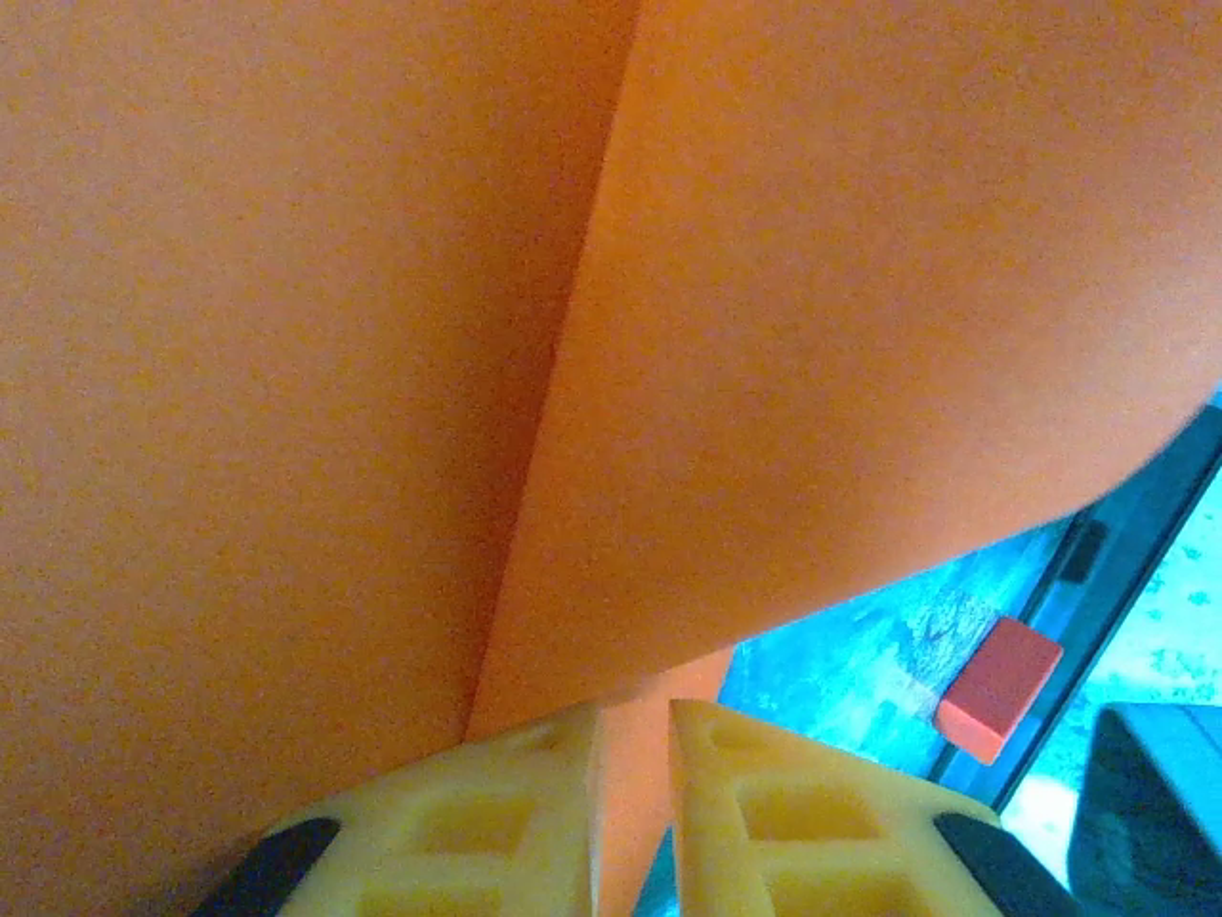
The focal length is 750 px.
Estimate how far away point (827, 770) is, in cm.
7.0
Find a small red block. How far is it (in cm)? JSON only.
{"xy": [982, 707], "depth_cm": 33.3}
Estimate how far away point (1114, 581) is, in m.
0.39
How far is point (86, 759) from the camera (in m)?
0.05
